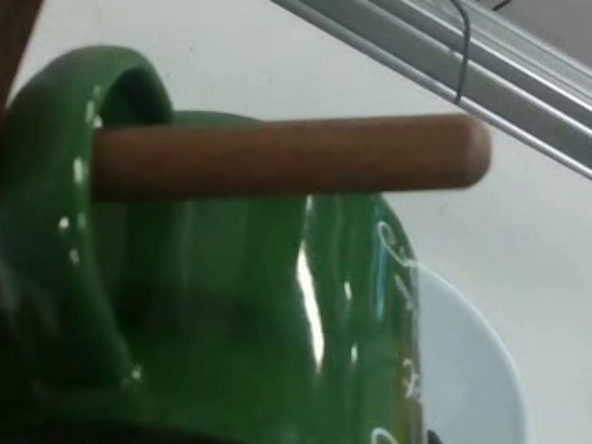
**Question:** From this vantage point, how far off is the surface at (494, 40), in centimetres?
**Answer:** Roughly 91.5 cm from the viewpoint.

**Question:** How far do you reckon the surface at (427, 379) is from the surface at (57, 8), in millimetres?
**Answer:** Around 311 mm, point to point.

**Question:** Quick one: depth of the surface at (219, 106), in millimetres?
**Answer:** Estimated at 634 mm.

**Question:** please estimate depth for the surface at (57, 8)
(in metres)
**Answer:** Looks like 0.634 m.

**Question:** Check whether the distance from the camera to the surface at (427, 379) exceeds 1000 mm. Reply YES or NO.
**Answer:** NO

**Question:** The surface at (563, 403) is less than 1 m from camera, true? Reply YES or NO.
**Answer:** YES

